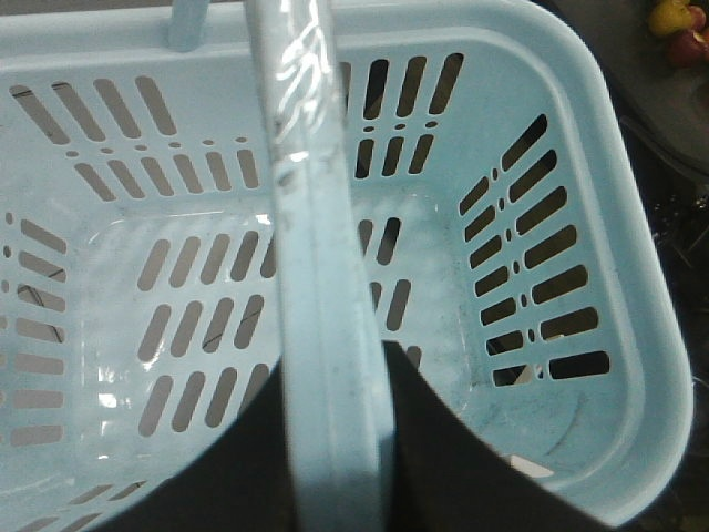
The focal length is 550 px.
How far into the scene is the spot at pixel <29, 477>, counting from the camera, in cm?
about 26.4 centimetres
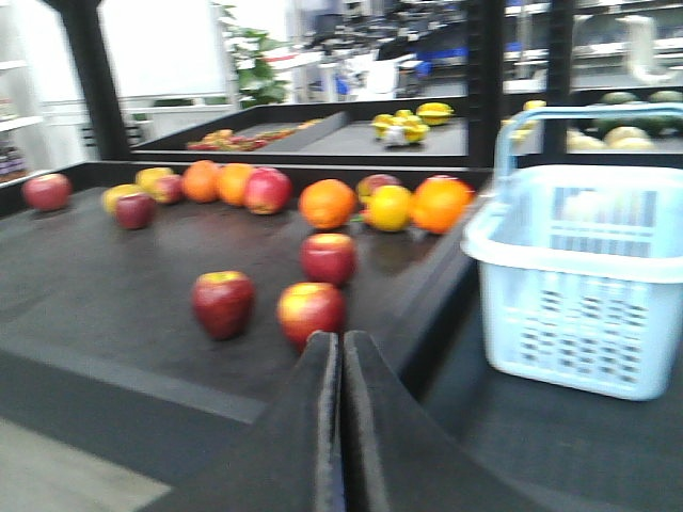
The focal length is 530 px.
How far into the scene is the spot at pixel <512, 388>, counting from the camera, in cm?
about 51.9 centimetres
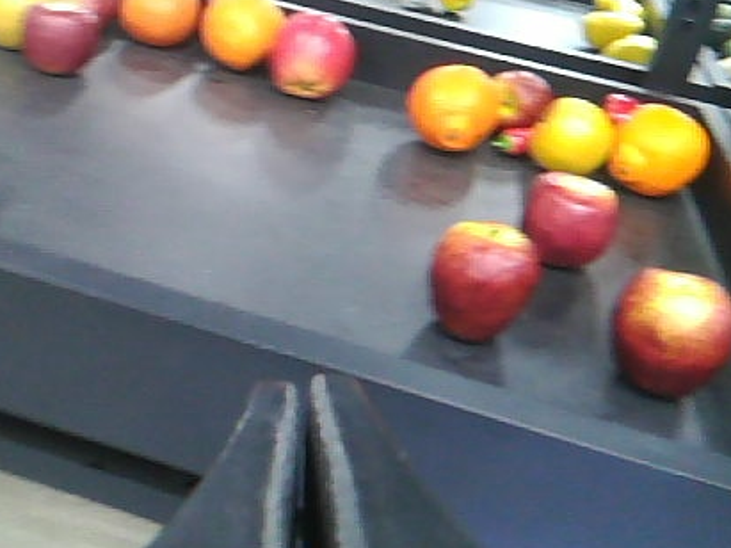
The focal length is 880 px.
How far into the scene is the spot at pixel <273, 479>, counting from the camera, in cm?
about 9.0 centimetres
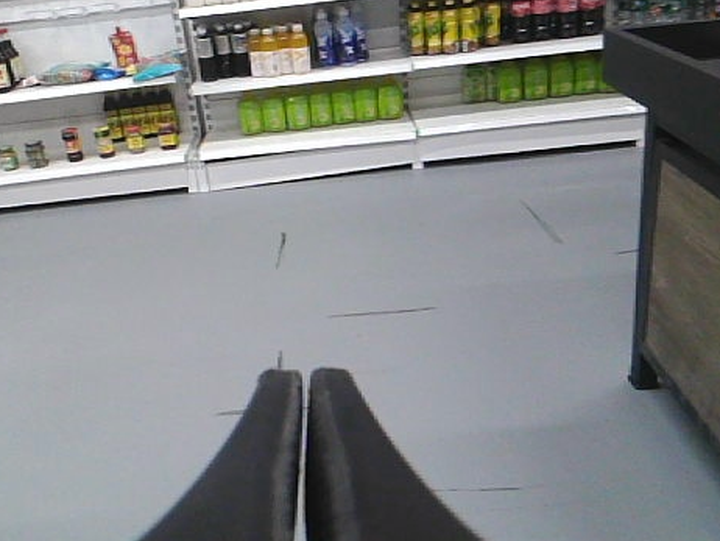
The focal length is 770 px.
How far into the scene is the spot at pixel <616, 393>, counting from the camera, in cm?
about 172.1 centimetres
